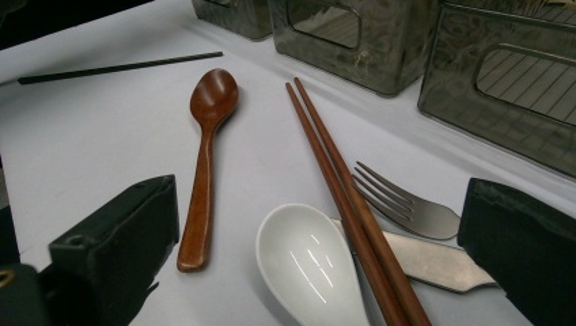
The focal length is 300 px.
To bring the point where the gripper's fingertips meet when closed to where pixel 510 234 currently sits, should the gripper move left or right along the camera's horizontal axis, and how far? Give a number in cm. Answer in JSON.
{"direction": "right", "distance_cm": 4.3}

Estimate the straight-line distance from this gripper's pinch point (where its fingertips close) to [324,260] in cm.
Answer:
4.5

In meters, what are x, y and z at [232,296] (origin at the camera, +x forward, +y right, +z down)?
(0.144, -0.027, 0.065)

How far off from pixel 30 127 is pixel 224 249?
0.255 metres

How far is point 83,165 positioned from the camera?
0.753ft

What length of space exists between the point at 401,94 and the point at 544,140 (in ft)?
0.325

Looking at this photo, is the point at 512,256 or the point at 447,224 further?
the point at 447,224

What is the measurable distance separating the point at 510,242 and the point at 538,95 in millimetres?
202

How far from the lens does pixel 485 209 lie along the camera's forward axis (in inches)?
2.91

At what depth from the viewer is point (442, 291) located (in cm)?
13.2

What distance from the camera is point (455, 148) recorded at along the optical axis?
19.0cm

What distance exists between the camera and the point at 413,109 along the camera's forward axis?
223mm

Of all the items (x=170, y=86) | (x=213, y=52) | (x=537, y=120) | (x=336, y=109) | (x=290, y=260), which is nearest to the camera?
(x=290, y=260)

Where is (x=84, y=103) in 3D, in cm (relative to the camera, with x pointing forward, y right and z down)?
(29.6, -20.5, -6.0)

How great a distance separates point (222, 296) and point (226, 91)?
160 millimetres

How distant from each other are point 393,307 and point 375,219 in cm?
5.2

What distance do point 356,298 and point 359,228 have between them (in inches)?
1.32

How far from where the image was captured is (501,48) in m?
0.156

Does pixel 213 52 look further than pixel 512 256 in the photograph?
Yes

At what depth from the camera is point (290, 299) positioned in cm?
12.7

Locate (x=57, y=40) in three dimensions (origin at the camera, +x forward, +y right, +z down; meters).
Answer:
(0.439, -0.344, -0.184)

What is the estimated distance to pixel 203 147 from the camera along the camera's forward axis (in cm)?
20.8

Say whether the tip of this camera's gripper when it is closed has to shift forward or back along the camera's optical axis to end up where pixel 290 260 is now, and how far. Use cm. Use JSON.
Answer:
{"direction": "forward", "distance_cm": 2.5}

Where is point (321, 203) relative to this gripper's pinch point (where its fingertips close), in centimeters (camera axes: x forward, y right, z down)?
(6.3, 1.1, 1.7)

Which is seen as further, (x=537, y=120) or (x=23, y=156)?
(x=23, y=156)

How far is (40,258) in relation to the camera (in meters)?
0.174

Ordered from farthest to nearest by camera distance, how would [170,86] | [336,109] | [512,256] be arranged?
1. [170,86]
2. [336,109]
3. [512,256]
